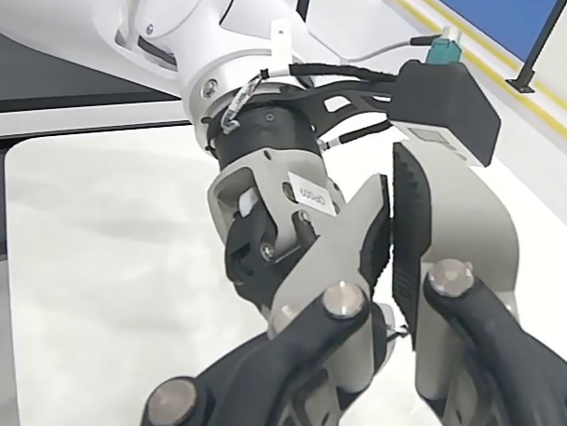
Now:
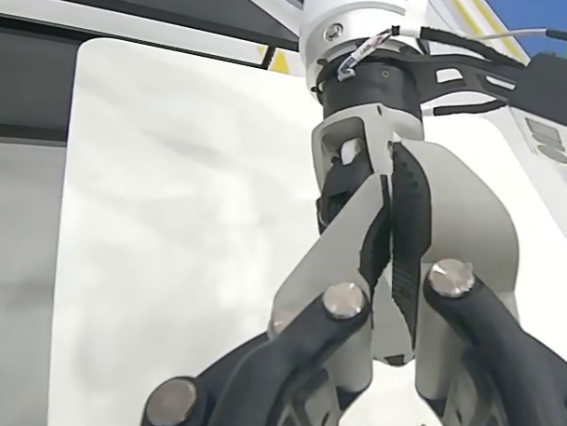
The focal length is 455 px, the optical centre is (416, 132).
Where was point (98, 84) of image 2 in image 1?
[30, 189]
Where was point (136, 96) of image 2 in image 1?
[67, 186]
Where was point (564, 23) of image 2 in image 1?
out of view
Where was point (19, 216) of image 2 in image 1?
hidden
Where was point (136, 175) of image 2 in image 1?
[80, 263]
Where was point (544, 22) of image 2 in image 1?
out of view
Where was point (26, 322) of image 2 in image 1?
out of view
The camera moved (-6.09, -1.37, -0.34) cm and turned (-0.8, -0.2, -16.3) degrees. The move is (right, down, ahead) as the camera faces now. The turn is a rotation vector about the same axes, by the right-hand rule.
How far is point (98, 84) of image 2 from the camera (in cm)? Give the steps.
Same point in image 1: (30, 189)
Lens distortion: too large to triangulate
Depth ~ 38.6 cm
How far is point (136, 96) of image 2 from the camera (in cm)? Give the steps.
Same point in image 1: (67, 186)
Lens distortion: too large to triangulate
Depth ~ 39.9 cm
